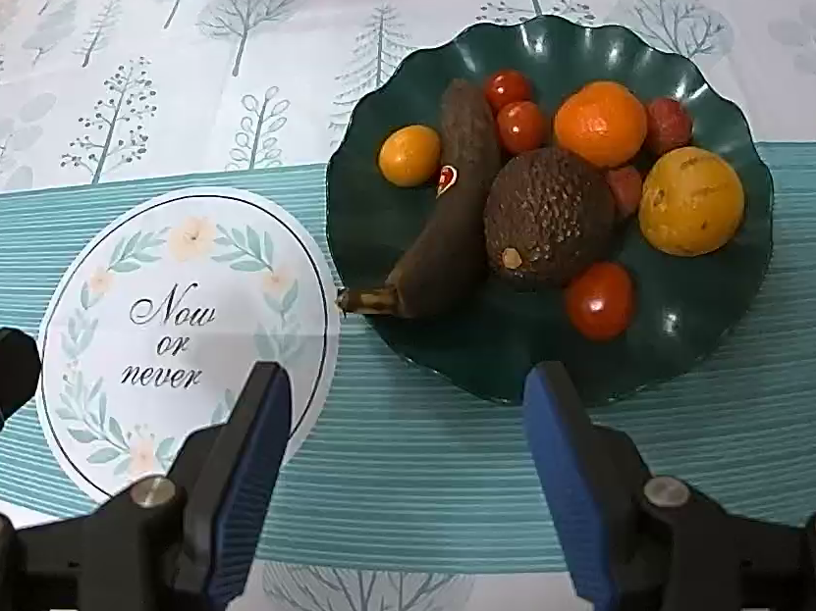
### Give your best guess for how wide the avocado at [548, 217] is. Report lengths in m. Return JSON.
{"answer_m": 0.060}

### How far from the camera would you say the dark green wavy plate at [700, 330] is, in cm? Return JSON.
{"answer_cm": 24.9}

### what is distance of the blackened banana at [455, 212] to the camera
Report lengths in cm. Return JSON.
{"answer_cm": 28.2}

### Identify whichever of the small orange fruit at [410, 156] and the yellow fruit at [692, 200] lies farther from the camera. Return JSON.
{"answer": "small orange fruit"}

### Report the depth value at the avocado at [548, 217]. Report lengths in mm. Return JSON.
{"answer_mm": 246}

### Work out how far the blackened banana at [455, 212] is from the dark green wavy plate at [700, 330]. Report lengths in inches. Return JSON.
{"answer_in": 5.1}

